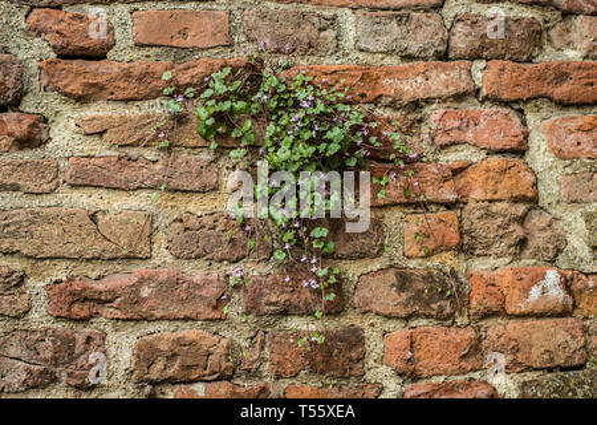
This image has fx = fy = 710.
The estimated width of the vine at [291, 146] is 26.8 centimeters.
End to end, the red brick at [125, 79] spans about 25.5 centimeters.
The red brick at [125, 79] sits 89.5 centimeters from the camera.
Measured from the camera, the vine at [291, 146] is 87.5 centimeters away.
